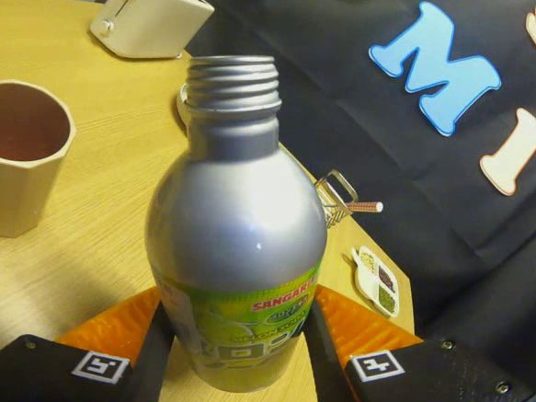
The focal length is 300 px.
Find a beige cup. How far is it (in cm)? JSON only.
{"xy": [17, 130], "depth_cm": 18.5}
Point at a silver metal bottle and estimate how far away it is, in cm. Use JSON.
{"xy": [237, 217], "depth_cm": 7.8}
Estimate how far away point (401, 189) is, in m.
0.69
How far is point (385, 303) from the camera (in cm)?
41.6
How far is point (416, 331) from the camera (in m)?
0.61
